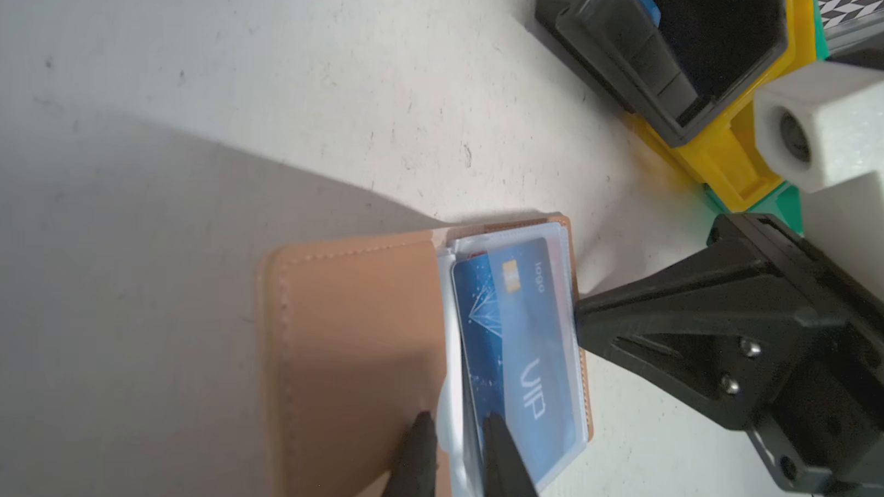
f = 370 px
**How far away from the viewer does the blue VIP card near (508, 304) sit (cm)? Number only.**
14.7

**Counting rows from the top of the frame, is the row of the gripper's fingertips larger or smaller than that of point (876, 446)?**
Smaller

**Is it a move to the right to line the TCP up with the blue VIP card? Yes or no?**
Yes

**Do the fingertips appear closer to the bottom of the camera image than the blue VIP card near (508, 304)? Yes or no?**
Yes

